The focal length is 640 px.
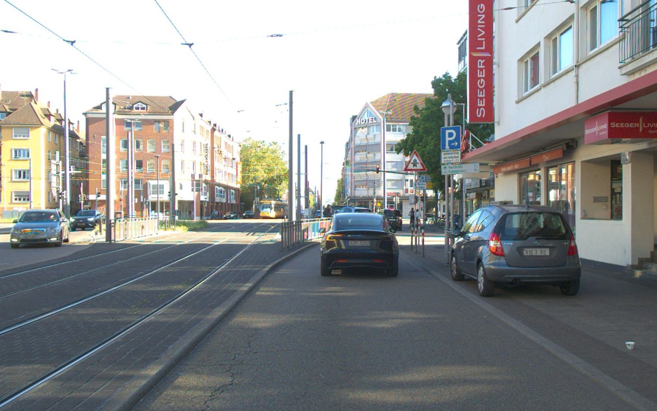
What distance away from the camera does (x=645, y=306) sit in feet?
31.8

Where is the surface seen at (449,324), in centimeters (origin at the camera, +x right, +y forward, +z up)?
(165, 865, -155)

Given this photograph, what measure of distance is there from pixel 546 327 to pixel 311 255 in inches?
566

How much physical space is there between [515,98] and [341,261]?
1246cm

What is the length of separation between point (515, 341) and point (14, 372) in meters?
5.36

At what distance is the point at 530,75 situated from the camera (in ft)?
84.4

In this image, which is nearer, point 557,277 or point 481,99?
point 557,277

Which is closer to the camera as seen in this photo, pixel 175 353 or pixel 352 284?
pixel 175 353

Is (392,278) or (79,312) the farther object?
(392,278)

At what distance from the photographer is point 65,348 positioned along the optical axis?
22.8ft

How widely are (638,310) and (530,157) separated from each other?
1167cm

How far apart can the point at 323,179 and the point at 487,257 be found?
69.0 feet

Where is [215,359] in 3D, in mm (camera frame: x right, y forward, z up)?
(-1177, 6688, -1535)

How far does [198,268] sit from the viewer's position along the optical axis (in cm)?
1628

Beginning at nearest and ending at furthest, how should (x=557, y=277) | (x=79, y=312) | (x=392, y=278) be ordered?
(x=79, y=312)
(x=557, y=277)
(x=392, y=278)

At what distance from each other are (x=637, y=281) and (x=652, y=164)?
112 inches

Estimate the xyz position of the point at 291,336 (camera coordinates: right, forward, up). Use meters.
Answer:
(-0.46, 7.88, -1.54)

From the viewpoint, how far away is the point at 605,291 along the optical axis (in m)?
11.6

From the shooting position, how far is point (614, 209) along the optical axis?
17.3 m

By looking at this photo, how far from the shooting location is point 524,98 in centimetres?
2223

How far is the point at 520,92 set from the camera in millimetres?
23279

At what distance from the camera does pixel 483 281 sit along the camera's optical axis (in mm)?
11432

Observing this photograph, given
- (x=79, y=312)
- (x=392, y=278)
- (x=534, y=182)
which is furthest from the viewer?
(x=534, y=182)
